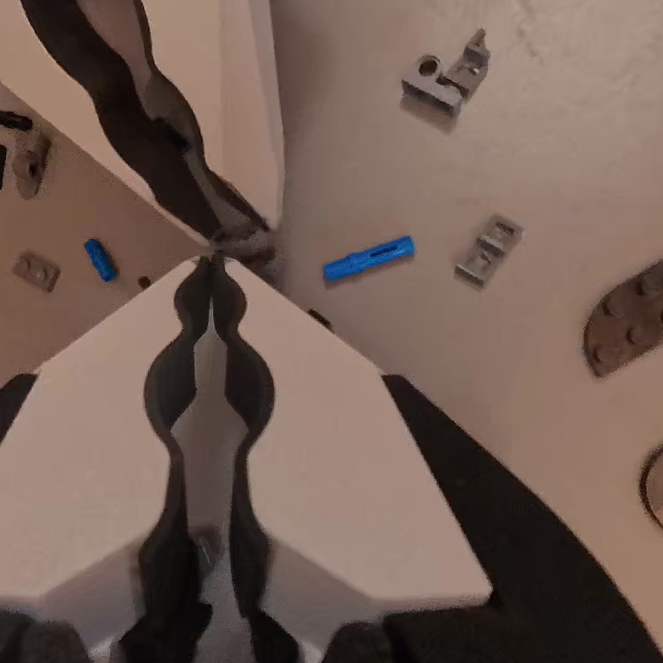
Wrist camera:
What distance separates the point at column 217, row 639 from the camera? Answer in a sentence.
The point at column 217, row 639 sits about 0.166 m away.
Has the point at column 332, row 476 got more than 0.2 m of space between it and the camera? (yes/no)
No.
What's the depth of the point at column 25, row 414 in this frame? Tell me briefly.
Around 0.079 m.
